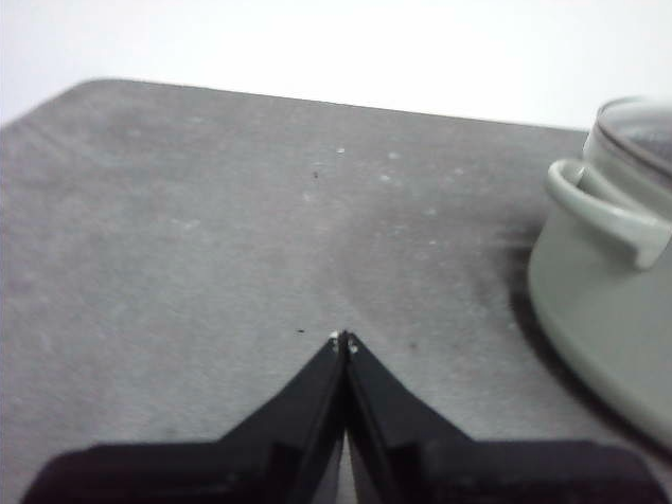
Input: Nearer to camera: pixel (519, 34), or pixel (18, 185)? Format: JSON
Output: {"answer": "pixel (18, 185)"}
Input: Which is closer: pixel (573, 143), pixel (153, 319)? Format: JSON
Output: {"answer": "pixel (153, 319)"}
Input: Is it more than 30 centimetres from the camera to pixel (377, 126)? Format: JSON
Output: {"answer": true}
Input: How far from the camera would you say pixel (239, 81) is, in centimeters? Format: JSON
Output: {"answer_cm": 72.7}
Input: Say the depth of pixel (612, 144). (in centimeters) Format: JSON
Output: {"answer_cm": 26.3}
Input: Distance of pixel (377, 126) relative to pixel (573, 143), in centimeters? Format: JSON
Output: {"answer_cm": 29.3}
Input: Could you tell me how far apart pixel (153, 319) and pixel (519, 34) really are, in centimeters? Format: JSON
Output: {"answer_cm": 65.8}
